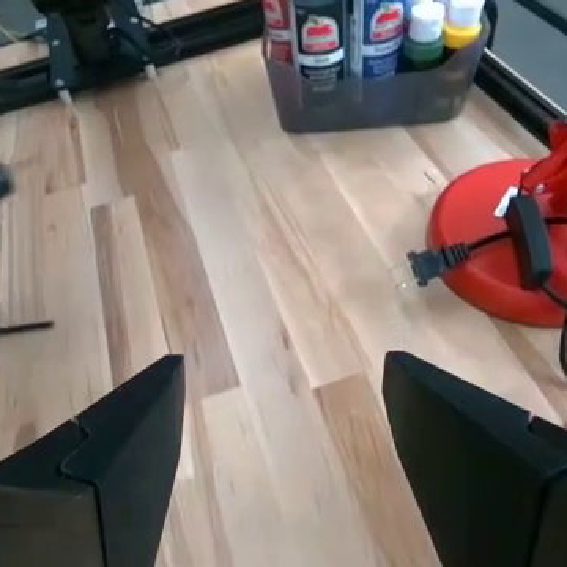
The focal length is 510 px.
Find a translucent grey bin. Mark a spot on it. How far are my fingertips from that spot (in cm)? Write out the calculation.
Where the fingertips would meet: pixel (294, 370), depth ≈ 10.9 cm
Translucent grey bin: pixel (361, 101), depth ≈ 47.4 cm
Forward = object depth - fingertip depth = 47.4 - 10.9 = 36.5 cm
Right of the fingertips ≈ 9.8 cm
Down from the fingertips ≈ -18.7 cm
Total distance = sqrt(forward^2 + right^2 + down^2) = sqrt(36.5^2 + 9.8^2 + (-18.7)^2) = 42.2 cm
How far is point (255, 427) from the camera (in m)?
0.33
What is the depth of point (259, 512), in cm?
29.9
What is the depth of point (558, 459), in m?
0.06
